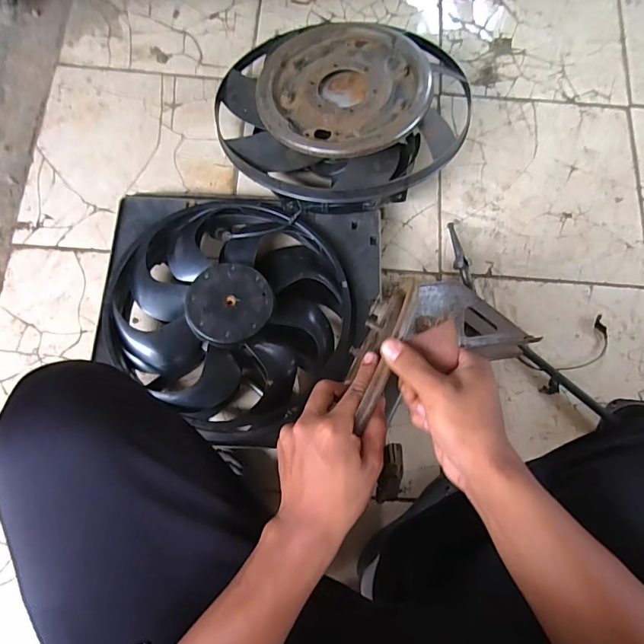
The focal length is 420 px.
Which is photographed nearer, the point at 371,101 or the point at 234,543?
the point at 234,543

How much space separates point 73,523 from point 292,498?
162 mm

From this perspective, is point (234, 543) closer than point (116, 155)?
Yes

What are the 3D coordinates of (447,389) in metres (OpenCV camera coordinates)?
(0.100, 0.054, 0.340)

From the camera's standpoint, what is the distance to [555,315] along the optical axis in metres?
0.781

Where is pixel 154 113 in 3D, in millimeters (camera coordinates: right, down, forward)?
(-323, -403, 818)

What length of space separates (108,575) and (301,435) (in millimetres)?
173

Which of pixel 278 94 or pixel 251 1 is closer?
pixel 278 94

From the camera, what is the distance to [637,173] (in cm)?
82.6

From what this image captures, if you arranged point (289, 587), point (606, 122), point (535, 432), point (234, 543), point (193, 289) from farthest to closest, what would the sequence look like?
point (606, 122)
point (535, 432)
point (193, 289)
point (234, 543)
point (289, 587)

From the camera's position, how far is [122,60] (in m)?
0.832

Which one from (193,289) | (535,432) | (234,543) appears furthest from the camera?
(535,432)

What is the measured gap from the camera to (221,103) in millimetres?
773

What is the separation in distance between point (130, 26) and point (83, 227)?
423 mm

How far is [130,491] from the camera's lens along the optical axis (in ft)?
1.034

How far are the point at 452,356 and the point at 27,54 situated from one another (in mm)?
972

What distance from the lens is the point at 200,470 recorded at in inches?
14.10

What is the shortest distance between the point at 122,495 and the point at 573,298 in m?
0.797

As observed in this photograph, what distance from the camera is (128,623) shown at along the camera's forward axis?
1.030 ft

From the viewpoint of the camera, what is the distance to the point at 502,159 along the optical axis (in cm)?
83.3

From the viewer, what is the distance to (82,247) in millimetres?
767

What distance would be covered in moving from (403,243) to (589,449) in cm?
49.2

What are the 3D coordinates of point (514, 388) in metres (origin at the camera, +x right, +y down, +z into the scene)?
(0.343, 0.118, 0.754)
